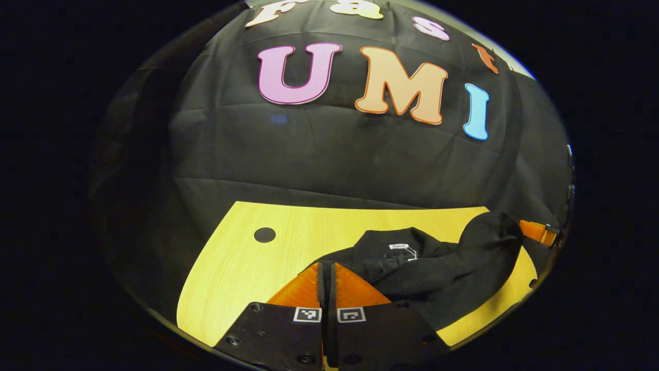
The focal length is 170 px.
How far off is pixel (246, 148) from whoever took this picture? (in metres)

roughly 0.523 metres

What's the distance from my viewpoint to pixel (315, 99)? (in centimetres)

roughly 44.7 centimetres

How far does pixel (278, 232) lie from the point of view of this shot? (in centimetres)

roughly 35.2 centimetres

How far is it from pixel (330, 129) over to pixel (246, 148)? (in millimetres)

roughly 310 millimetres

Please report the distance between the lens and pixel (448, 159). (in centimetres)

roughly 50.7 centimetres

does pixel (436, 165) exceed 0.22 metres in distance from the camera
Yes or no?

yes

